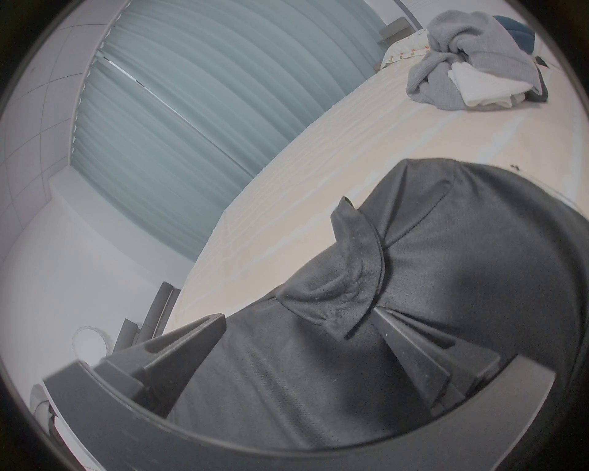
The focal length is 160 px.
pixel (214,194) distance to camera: 142 centimetres
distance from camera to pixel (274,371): 10 centimetres
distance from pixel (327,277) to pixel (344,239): 3 centimetres
